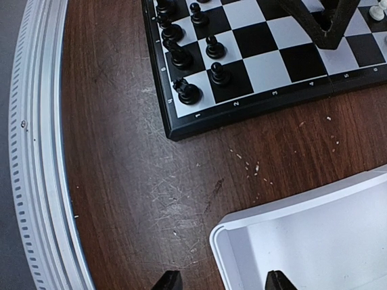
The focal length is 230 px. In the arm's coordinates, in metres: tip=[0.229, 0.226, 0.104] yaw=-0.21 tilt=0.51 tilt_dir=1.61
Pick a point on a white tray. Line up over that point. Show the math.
White tray: pixel (325, 237)
Spot straight below the gripper: (238, 235)
Error right in the image ≈ 0.072 m
Error up in the image ≈ -0.004 m
Image right, in the arm's axes = (cos(yaw), sin(yaw)) = (cos(-0.21), sin(-0.21)) = (0.978, -0.208)
Image up, in the arm's axes = (-sin(yaw), cos(yaw)) = (0.208, 0.978)
Move = error right * image right + error up * image up = 0.072 * (0.978, -0.208) + (-0.004) * (0.208, 0.978) = (0.070, -0.019) m
New position = tip + move = (0.229, 0.226) + (0.070, -0.019) = (0.299, 0.207) m
Distance to move = sqrt(0.070^2 + (-0.019)^2) = 0.073 m
Lined up to begin with (within 0.02 m)? 0.073 >= 0.02, so no
